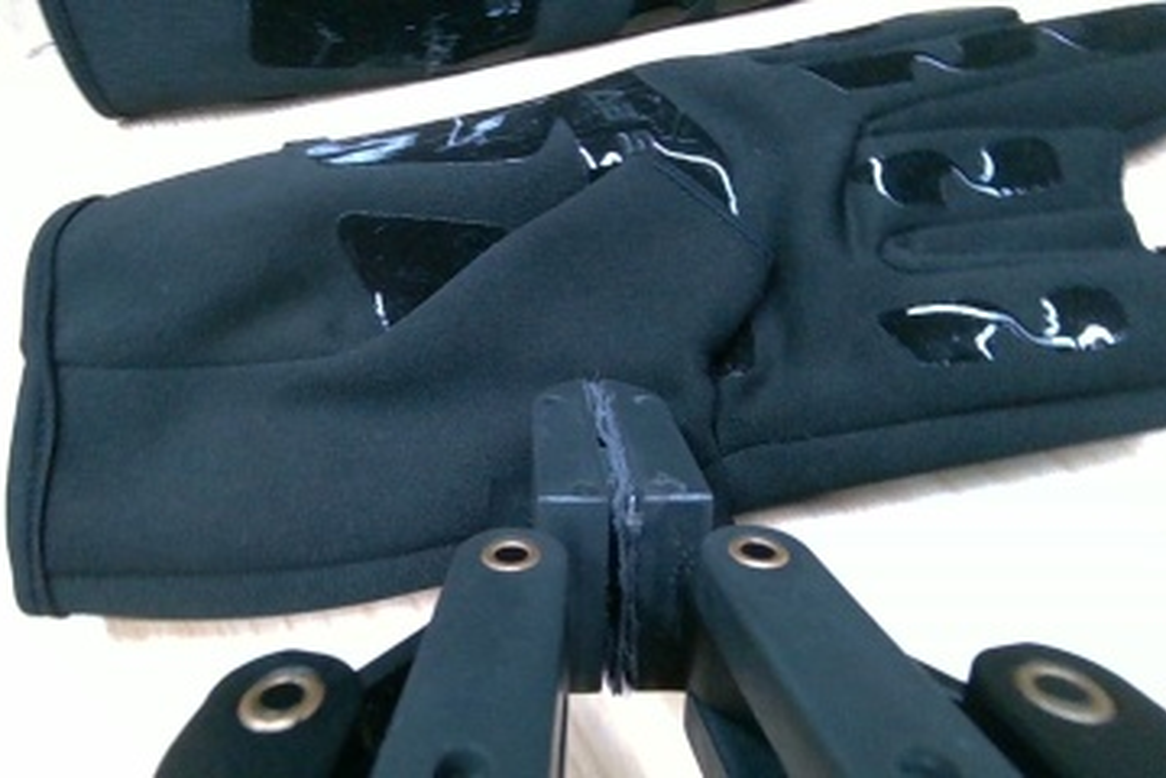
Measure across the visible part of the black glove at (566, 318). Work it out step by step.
Real size ≈ 21.2 cm
Edge pixels: (17, 438), (1119, 199)
Apparent size = √((1119 - 17)² + (438 - 199)²) = 1128 px
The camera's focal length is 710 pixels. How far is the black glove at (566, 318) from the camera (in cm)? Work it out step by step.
Distance from the camera = focal length · real size / apparent size = 710 · 21.2 / 1128 = 13.3 cm
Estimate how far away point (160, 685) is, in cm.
10.0
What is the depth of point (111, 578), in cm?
10.5
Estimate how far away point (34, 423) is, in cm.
11.5
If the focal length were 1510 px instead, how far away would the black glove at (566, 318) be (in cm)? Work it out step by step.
Distance from the camera = focal length · real size / apparent size = 1510 · 21.2 / 1128 = 28.4 cm
